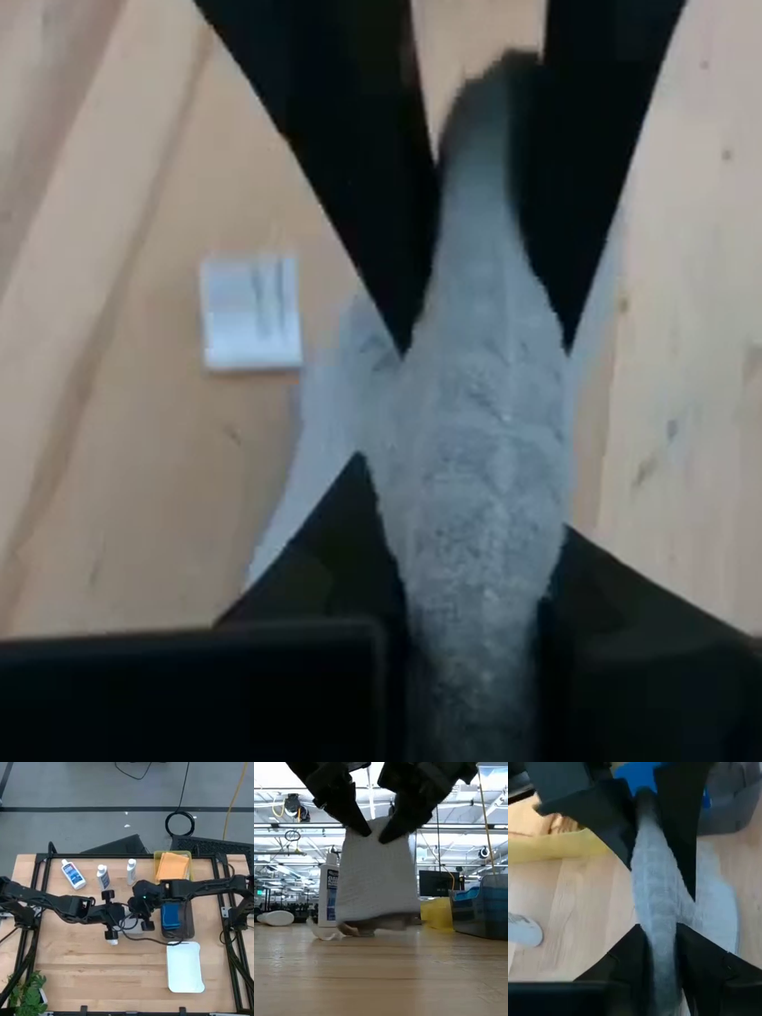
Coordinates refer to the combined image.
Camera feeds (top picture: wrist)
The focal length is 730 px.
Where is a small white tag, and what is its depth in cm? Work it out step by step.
Location: (248, 315)
Edges: (202, 316), (298, 310)
Size in pixels = sqrt((298 - 202)**2 + (316 - 310)**2) = 96 px
Real size ~ 3.5 cm
Depth = focal length * real size / size in pixels = 730 * 3.5 / 96 = 26.6 cm
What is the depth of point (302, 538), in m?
0.076
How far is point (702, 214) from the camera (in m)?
0.276
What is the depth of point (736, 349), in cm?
25.8
